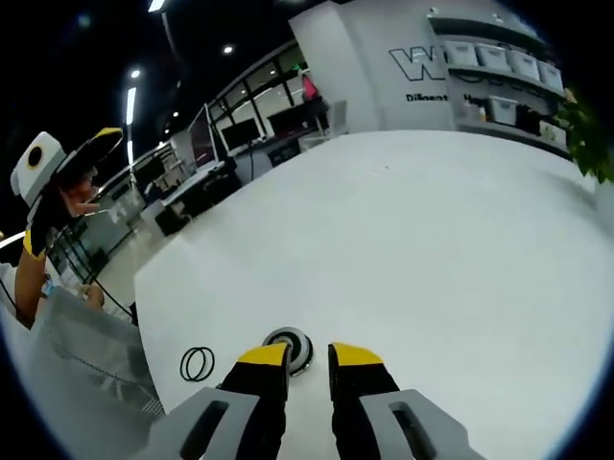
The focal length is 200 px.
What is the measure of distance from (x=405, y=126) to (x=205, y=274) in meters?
1.214

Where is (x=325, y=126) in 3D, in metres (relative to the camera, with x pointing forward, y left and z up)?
(2.233, -0.201, 1.455)

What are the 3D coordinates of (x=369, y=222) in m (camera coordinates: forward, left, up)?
(0.280, -0.086, 0.029)

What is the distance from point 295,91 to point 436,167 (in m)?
3.603

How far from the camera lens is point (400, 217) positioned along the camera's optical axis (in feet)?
0.881

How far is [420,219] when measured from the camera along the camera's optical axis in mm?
250

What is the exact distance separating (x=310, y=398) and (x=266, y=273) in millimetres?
168

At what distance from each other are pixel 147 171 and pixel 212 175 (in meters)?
3.305

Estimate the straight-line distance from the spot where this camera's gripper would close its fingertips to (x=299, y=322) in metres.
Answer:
0.062

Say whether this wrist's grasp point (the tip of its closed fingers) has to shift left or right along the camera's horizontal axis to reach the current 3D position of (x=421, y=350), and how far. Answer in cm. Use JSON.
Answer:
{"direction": "right", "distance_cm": 8.3}

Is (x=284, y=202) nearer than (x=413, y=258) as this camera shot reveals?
No

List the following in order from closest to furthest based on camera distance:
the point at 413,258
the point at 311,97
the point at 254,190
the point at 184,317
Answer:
the point at 413,258 → the point at 184,317 → the point at 254,190 → the point at 311,97

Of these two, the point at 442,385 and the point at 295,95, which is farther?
the point at 295,95

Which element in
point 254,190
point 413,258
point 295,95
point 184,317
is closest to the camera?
point 413,258

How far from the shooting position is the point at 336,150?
71.9cm

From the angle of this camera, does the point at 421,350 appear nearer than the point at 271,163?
Yes

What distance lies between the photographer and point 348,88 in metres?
1.721

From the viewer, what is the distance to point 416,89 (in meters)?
1.548

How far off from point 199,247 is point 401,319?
0.403 meters

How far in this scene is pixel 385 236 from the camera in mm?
247

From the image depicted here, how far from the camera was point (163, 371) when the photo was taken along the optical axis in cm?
16.1

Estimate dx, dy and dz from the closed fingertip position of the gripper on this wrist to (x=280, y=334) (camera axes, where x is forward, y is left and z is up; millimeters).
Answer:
(30, 28, -14)

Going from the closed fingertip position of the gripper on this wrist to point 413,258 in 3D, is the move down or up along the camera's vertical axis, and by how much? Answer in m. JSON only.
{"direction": "up", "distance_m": 0.045}

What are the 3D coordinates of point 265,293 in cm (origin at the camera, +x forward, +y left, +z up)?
(23.0, 5.2, -5.9)

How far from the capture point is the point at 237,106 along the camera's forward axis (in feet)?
11.860

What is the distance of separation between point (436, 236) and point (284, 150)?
2.164 meters

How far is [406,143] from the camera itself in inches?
23.25
